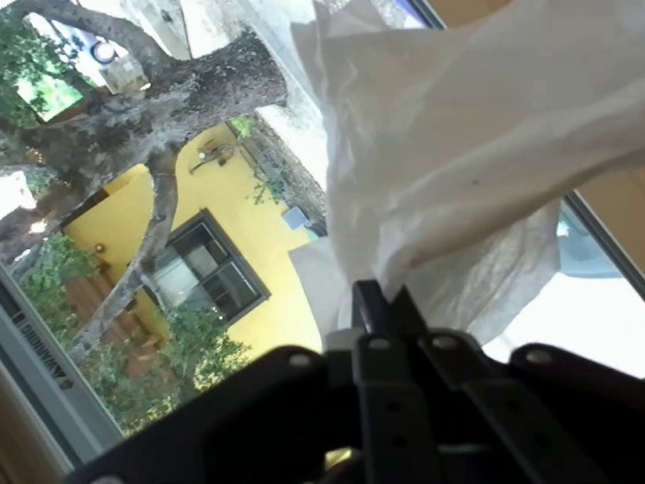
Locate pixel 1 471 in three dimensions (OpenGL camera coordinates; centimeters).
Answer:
(-17.5, -12.5, -30.2)

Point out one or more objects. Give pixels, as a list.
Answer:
- napkin [464,128]

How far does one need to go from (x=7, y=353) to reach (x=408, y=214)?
0.302 metres

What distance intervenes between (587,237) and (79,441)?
37.3cm

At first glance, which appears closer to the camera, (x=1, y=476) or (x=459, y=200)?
(x=459, y=200)

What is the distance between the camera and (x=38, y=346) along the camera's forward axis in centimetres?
36.5

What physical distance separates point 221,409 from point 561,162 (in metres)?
0.113

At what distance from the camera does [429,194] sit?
0.160 metres

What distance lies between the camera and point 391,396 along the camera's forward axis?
10.1 cm

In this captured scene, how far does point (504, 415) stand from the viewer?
0.095 metres

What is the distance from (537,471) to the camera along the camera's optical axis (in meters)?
0.082

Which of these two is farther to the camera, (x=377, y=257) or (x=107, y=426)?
(x=107, y=426)

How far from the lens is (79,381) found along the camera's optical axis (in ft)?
1.213

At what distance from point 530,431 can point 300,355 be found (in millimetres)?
48

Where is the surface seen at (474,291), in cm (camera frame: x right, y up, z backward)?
(4.5, -1.5, -17.6)

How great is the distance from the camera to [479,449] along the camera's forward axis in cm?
9.7

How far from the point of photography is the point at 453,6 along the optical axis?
402 mm
